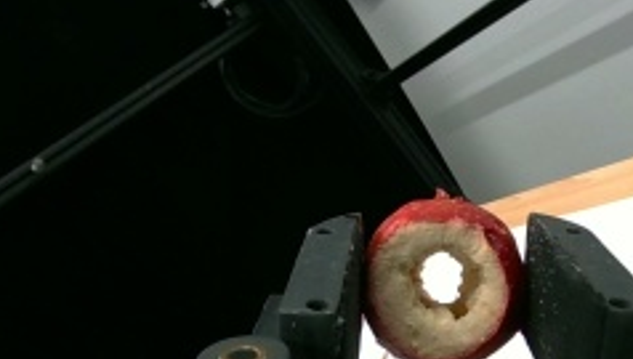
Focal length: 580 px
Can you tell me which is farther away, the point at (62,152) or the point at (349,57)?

Seen from the camera, of the point at (62,152) and the point at (349,57) the further one is the point at (349,57).

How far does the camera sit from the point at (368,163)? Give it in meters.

The estimated depth of the point at (368,163) from the camera is 1.56 meters.

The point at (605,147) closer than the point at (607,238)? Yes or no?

No.

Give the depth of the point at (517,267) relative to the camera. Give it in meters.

The point at (517,267) lies at roughly 0.10 meters from the camera.

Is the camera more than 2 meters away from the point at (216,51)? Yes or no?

No.

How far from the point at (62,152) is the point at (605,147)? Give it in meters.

The distance from the point at (605,147) to the point at (62,152) is 1.26 meters.

